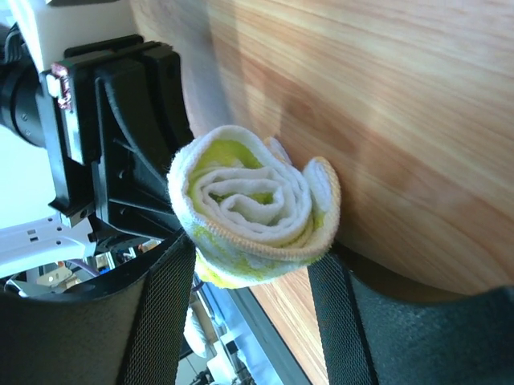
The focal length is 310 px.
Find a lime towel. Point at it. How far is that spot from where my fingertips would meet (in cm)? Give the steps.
Where the fingertips would meet: pixel (251, 233), depth ≈ 14.9 cm
Lime towel: pixel (259, 218), depth ≈ 10.9 cm
Forward = object depth - fingertip depth = 10.9 - 14.9 = -4.0 cm
Right of the fingertips ≈ 0.3 cm
Down from the fingertips ≈ -1.1 cm
Distance = √(forward² + right² + down²) = √((-4.0)² + 0.3² + (-1.1)²) = 4.2 cm
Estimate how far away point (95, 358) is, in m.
0.059
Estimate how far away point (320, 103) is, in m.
0.102
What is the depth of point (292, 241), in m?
0.106
